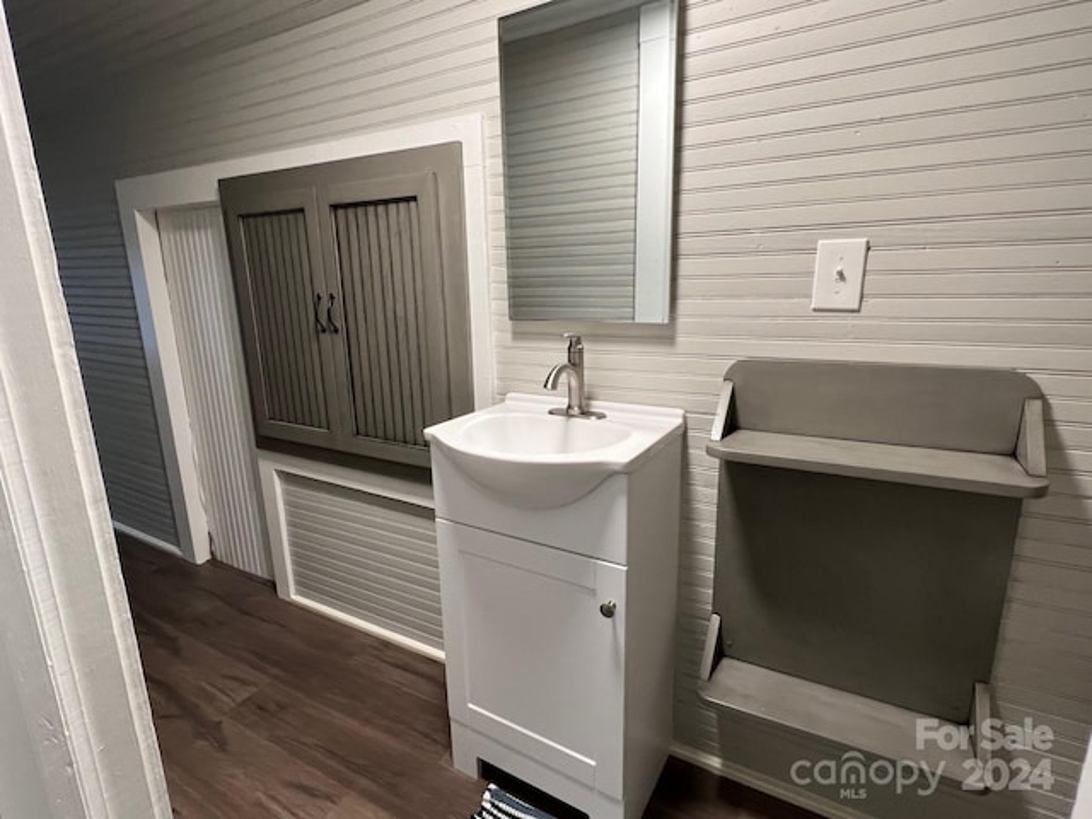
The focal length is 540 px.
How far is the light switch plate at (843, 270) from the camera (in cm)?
112.4
